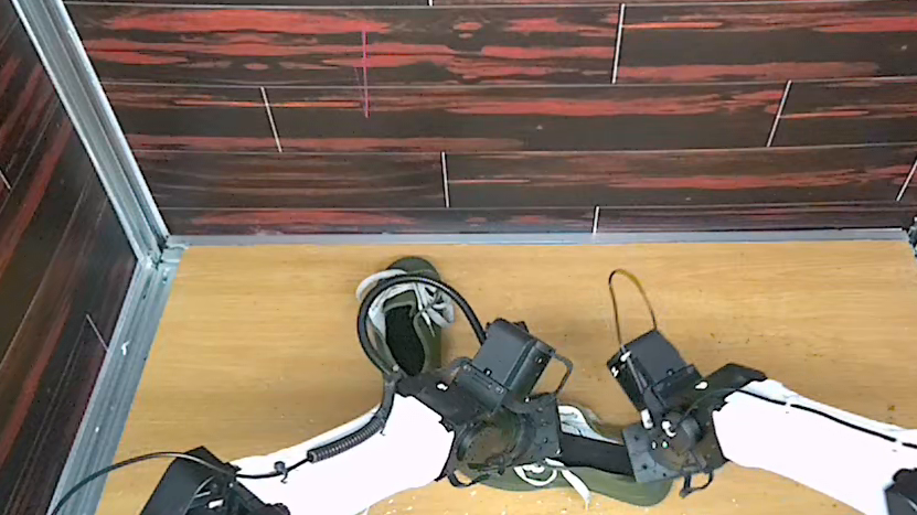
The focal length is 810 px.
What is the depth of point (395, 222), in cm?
124.1
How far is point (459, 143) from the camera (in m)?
1.11
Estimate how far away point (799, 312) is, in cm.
114.3
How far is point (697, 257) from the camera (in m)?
1.21
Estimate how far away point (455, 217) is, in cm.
122.7
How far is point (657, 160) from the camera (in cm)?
113.1
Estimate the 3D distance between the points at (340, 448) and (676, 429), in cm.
29.4
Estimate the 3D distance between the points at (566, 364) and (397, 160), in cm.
51.8
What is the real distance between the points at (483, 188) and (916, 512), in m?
0.81
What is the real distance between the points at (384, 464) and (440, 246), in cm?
67.8
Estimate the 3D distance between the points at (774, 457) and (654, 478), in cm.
23.8
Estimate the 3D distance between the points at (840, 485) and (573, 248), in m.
0.71
